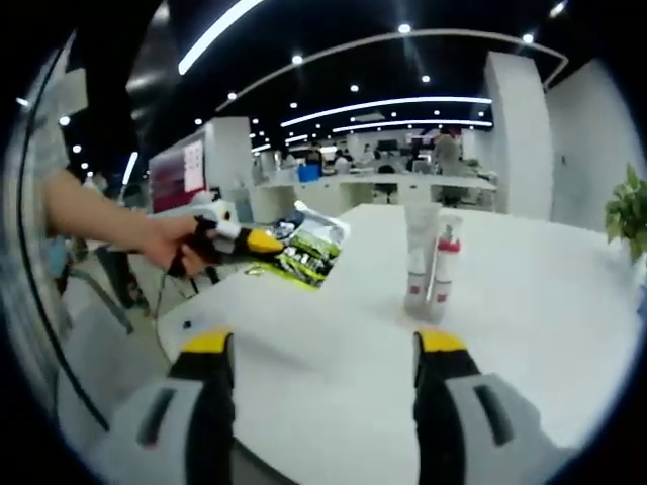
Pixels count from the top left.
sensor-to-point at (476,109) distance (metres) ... 3.73
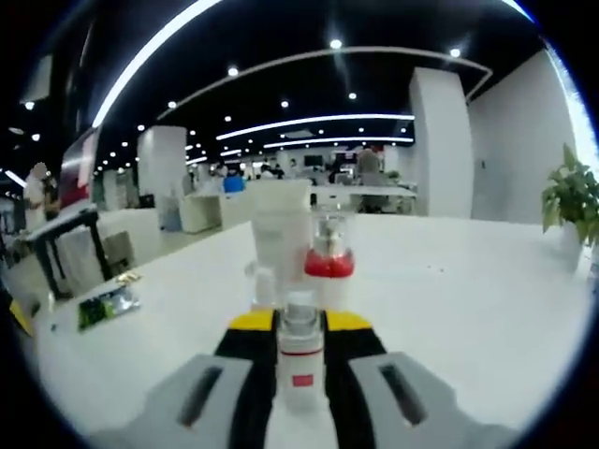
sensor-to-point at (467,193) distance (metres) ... 1.79
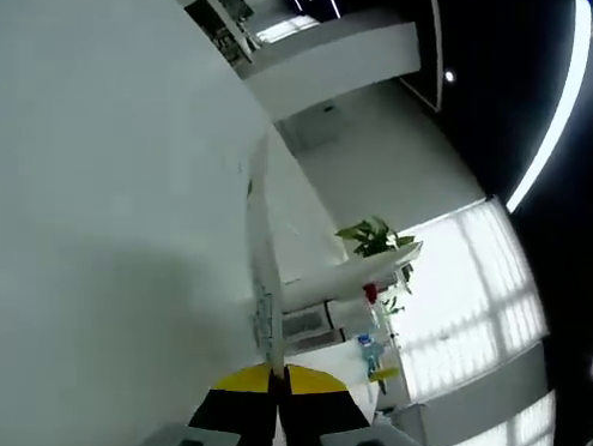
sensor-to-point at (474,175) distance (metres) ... 2.40
